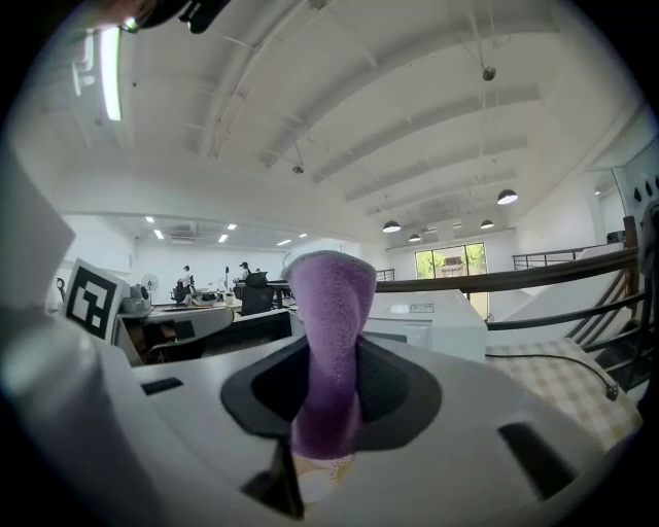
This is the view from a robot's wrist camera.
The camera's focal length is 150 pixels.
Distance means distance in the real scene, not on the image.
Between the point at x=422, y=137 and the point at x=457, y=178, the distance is 221.5cm.
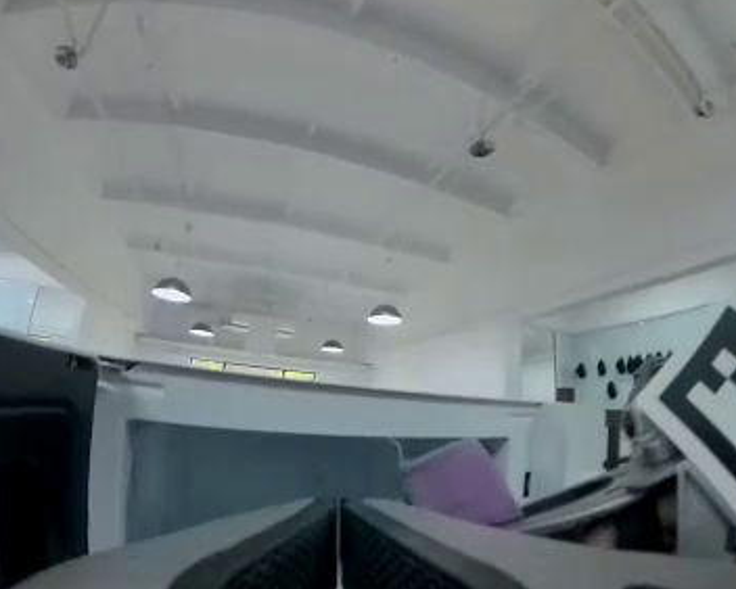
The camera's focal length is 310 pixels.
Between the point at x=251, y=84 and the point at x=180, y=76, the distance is 71.5cm.
